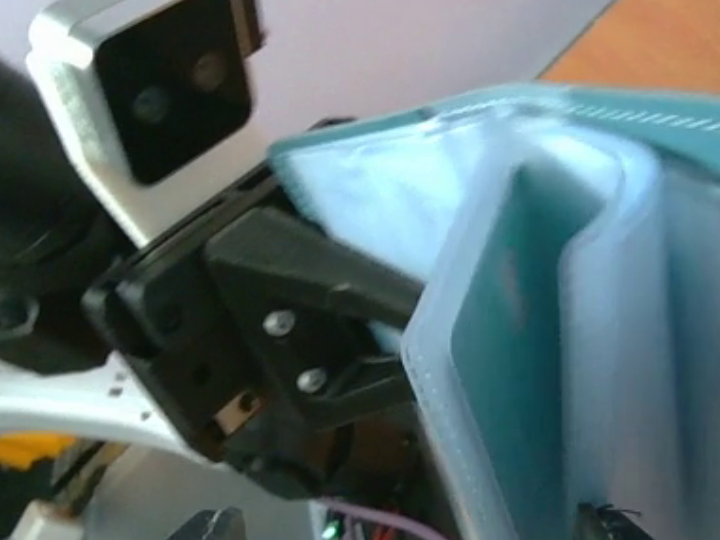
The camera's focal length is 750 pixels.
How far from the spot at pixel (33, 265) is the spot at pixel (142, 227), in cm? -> 7.8 cm
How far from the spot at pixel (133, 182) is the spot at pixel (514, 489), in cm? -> 12.5 cm
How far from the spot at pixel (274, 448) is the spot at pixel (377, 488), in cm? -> 9.6 cm
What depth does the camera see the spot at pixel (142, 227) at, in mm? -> 209 mm
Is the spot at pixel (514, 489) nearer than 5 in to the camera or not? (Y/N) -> Y
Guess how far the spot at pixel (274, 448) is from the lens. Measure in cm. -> 42.3 cm
